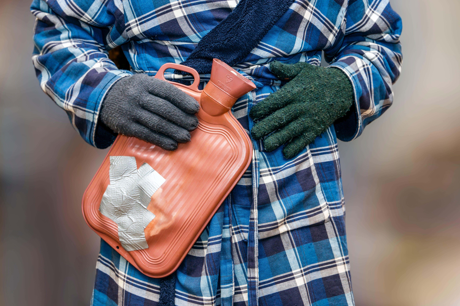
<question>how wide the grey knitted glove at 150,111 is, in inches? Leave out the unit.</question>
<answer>3.7</answer>
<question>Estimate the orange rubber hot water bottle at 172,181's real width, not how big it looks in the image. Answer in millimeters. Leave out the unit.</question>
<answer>181</answer>
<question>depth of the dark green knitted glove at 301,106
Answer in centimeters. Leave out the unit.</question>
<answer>54.4</answer>
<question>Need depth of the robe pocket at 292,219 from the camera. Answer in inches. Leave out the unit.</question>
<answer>21.5</answer>
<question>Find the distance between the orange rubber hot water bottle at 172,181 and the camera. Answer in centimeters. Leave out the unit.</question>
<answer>49.3</answer>
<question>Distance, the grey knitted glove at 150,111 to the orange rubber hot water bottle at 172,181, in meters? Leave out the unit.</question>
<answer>0.113</answer>
